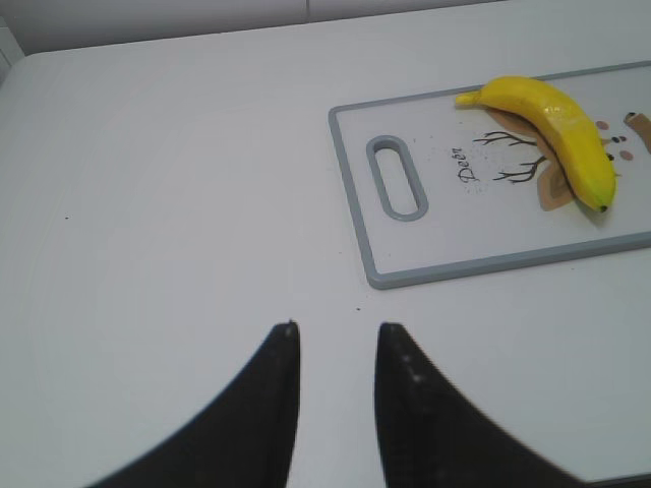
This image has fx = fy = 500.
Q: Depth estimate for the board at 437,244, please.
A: The depth is 41.2 cm.
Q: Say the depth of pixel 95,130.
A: Maybe 54.6 cm.
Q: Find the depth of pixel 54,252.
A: Roughly 44.1 cm.
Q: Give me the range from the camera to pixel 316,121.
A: Looks like 53.0 cm.
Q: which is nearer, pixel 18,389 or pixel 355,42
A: Pixel 18,389 sits closer.
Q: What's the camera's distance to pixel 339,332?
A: Maybe 37.3 cm.
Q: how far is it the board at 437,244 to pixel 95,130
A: Roughly 38.7 cm.
